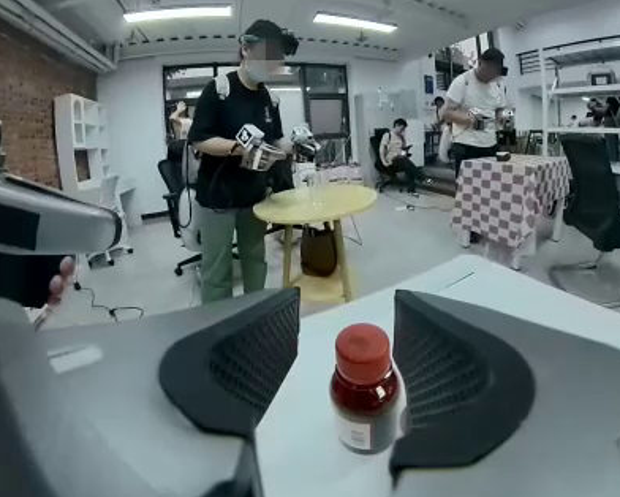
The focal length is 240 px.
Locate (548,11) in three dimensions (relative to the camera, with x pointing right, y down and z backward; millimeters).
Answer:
(3109, -2885, -1199)

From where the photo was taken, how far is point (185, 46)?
321.6 cm

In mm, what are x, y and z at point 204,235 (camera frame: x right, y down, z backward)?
(-523, -51, -1191)

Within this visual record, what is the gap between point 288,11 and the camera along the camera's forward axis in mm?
2490

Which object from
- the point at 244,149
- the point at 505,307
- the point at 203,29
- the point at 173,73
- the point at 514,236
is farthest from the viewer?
the point at 173,73

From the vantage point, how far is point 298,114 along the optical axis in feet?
14.853

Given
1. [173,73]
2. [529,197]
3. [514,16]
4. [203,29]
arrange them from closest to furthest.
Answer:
1. [529,197]
2. [514,16]
3. [203,29]
4. [173,73]

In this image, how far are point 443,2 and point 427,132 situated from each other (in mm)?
3231

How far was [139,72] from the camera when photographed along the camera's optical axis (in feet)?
10.561

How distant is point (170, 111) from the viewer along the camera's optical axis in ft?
12.165

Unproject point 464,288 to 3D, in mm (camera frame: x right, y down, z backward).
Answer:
(208, 66, -301)

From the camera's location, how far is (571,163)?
0.925 meters

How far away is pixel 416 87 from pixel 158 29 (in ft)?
18.395

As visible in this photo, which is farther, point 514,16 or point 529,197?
point 514,16

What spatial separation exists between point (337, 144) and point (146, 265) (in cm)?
428.8

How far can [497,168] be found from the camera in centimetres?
134.3

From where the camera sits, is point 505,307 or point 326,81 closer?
point 505,307

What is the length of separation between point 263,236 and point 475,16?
457.9 cm

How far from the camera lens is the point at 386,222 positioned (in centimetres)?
281.9

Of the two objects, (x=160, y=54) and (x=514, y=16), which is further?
(x=160, y=54)

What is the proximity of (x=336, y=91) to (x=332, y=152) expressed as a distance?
1.419m

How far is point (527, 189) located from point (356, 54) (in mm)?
4755

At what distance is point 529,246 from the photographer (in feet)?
4.257
